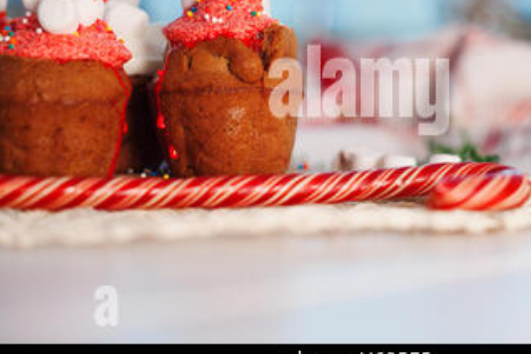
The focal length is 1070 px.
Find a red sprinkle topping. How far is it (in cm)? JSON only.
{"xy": [221, 20], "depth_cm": 45.3}
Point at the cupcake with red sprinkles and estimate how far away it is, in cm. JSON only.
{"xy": [224, 79], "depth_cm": 44.8}
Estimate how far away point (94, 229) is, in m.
0.397
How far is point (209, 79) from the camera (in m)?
0.447
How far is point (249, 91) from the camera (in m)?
0.451
